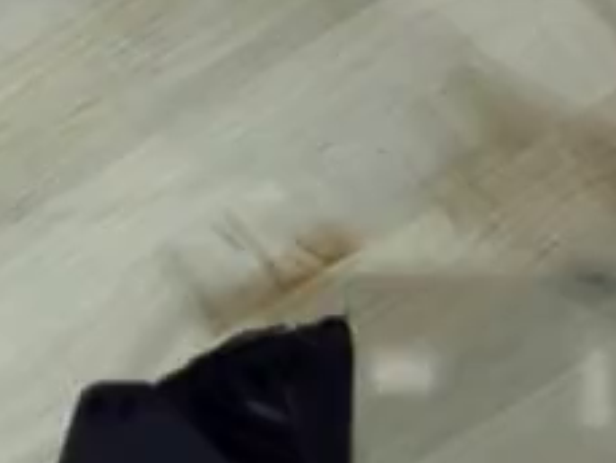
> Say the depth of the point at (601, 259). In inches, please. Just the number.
17
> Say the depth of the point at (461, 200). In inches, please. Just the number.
17
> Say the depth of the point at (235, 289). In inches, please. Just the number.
17
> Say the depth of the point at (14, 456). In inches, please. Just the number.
17
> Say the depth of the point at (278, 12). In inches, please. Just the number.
18
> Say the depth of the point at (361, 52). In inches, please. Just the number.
17
